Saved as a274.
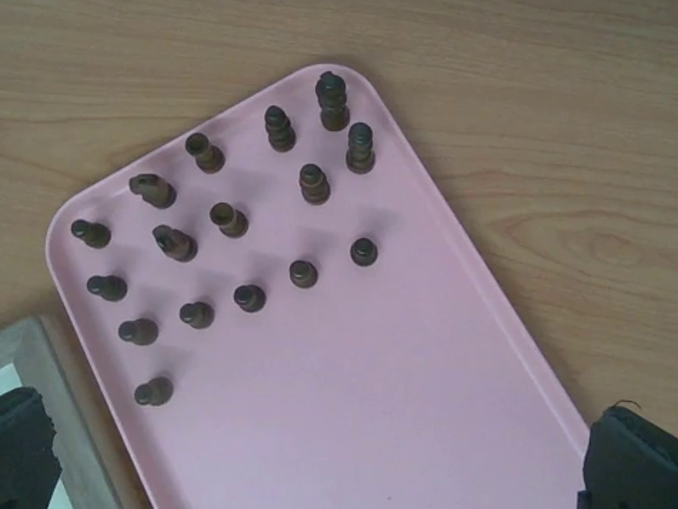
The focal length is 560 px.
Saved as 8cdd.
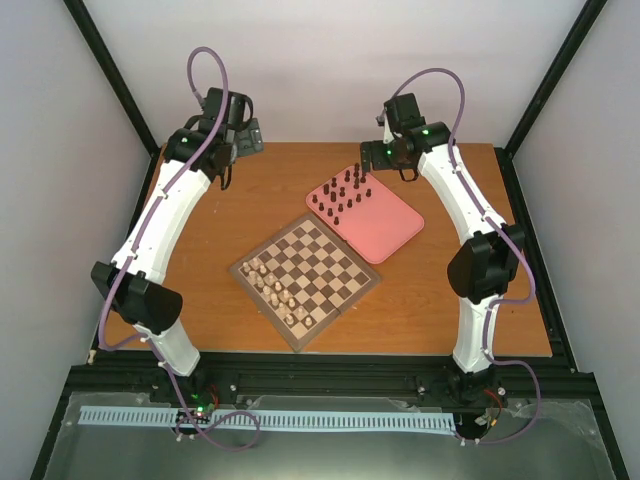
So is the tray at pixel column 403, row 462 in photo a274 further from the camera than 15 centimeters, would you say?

yep

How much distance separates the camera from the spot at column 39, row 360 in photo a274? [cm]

around 30.4 centimeters

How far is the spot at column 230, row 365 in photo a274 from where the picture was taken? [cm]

around 32.0 centimeters

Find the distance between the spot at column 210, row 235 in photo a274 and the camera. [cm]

around 33.3 centimeters

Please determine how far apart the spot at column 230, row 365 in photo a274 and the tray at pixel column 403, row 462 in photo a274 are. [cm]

around 10.9 centimeters

